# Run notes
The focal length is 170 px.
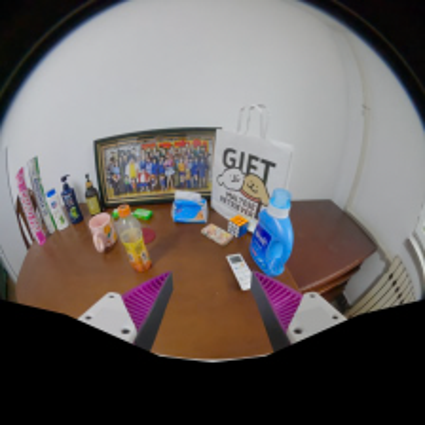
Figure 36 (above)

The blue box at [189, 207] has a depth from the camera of 660 mm.
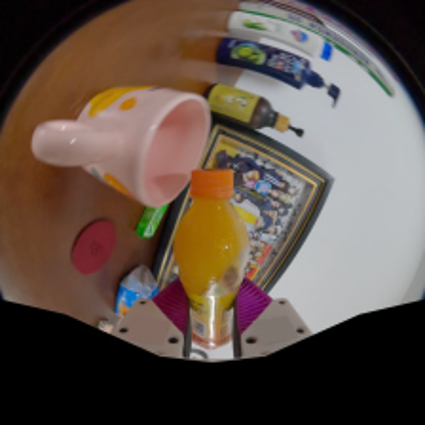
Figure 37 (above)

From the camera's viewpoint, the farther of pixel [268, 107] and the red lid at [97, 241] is pixel [268, 107].
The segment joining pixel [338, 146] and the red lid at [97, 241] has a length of 630 mm.
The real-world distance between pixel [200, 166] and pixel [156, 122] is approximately 300 mm.
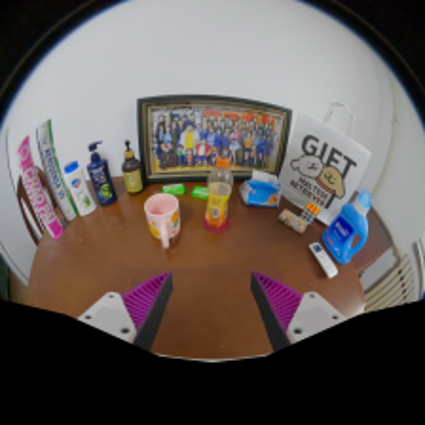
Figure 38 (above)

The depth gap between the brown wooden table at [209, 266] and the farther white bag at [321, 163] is 71 mm.
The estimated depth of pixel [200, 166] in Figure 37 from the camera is 367 mm.
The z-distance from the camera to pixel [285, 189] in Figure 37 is 378 mm.
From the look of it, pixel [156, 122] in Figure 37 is 73 mm from the camera.
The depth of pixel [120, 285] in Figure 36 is 394 mm.
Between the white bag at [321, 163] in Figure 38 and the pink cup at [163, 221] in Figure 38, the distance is 548 mm.
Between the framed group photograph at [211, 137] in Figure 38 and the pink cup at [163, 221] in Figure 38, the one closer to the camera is the pink cup.
